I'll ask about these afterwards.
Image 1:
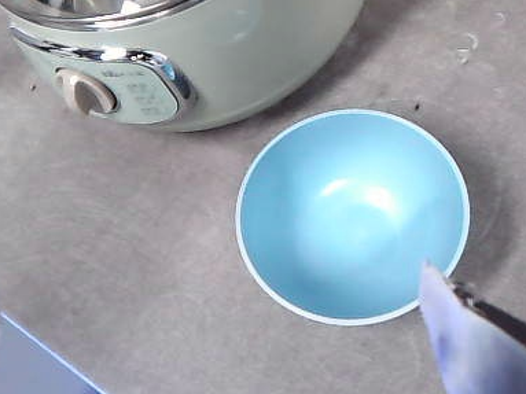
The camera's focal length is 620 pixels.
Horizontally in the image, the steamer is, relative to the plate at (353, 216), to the left.
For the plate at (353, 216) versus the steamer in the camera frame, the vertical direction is down.
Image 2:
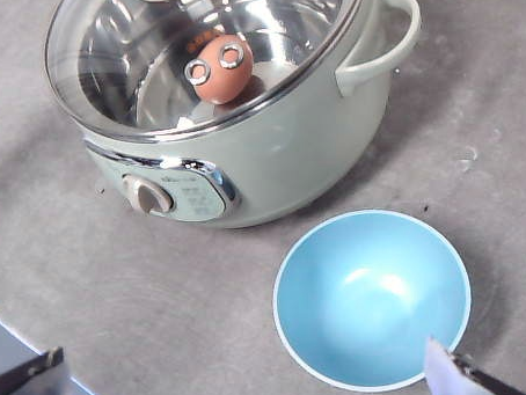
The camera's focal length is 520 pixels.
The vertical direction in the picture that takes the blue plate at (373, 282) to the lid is up.
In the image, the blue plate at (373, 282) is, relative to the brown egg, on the right.
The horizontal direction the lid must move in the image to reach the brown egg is right.
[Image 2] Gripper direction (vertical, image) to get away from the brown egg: down.
